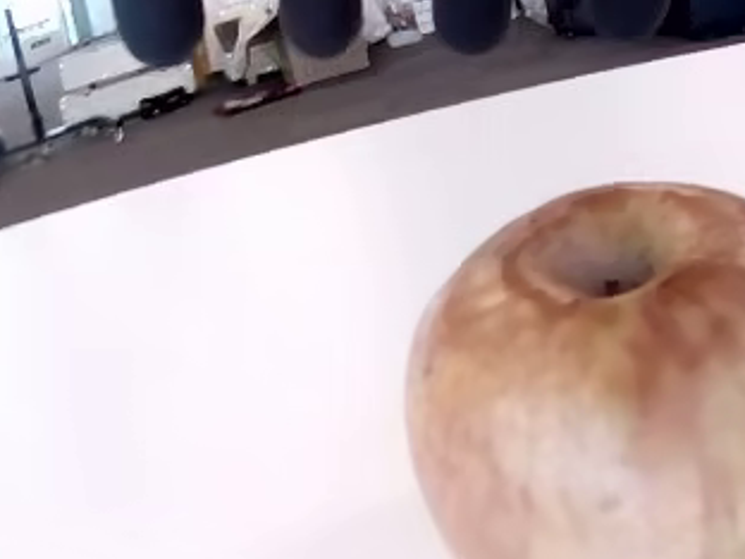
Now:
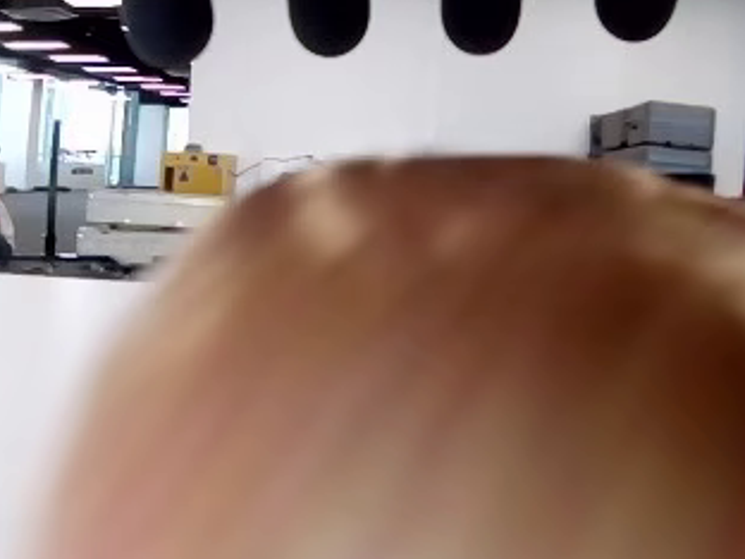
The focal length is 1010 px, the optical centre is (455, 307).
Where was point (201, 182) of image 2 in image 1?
hidden
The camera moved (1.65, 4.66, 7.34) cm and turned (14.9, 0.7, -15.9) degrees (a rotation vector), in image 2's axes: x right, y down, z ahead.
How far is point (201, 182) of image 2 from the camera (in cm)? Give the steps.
In image 1: hidden, so can't triangulate
Depth ≈ 530.4 cm
